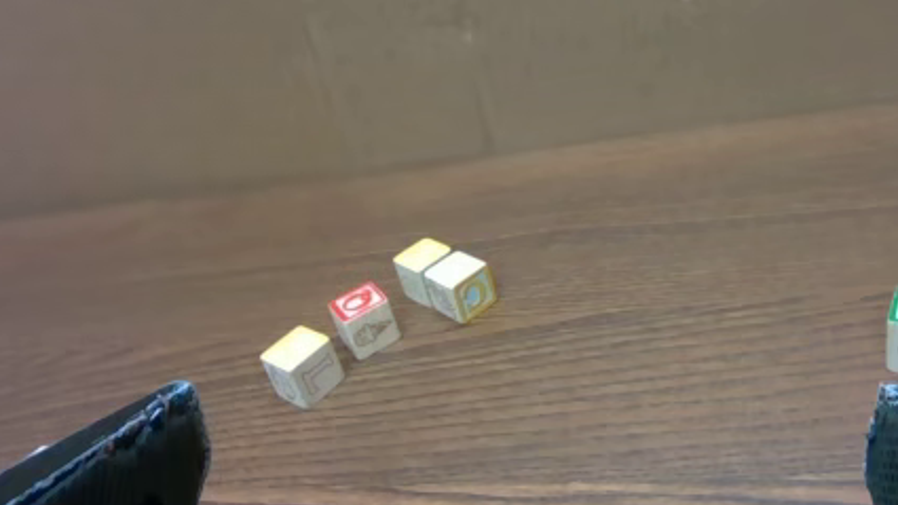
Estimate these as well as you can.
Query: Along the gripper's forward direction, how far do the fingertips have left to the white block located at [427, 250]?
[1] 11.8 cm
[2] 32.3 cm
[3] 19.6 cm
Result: [2] 32.3 cm
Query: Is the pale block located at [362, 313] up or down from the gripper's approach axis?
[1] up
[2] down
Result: [2] down
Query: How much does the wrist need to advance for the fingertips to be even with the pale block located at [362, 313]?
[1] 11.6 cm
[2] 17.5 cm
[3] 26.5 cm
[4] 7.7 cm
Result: [3] 26.5 cm
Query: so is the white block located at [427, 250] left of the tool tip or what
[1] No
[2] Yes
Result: [2] Yes
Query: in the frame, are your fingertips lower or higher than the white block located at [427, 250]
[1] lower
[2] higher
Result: [1] lower
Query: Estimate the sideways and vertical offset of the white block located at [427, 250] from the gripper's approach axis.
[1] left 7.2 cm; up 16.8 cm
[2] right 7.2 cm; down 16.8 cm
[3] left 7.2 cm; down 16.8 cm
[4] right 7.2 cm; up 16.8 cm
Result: [3] left 7.2 cm; down 16.8 cm
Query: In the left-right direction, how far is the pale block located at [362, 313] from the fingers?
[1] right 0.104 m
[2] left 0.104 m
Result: [2] left 0.104 m
